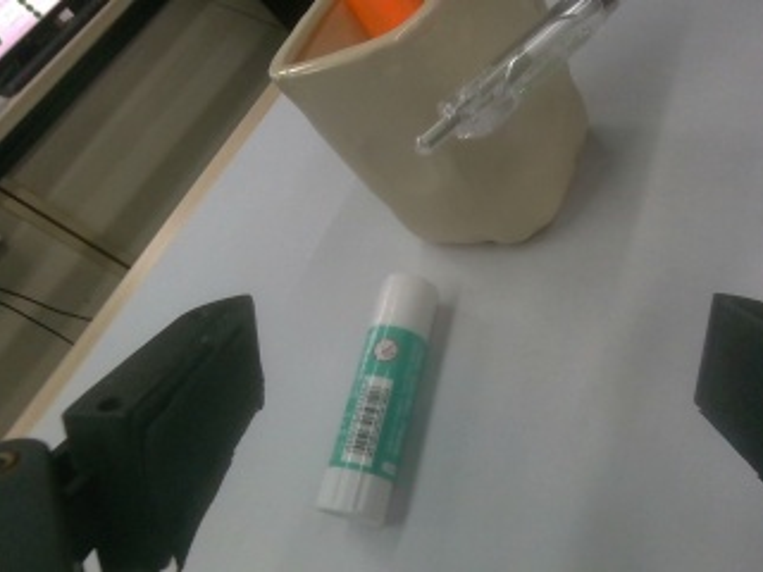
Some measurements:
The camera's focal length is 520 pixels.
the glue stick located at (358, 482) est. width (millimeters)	23
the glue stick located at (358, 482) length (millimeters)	95
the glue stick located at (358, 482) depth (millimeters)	176
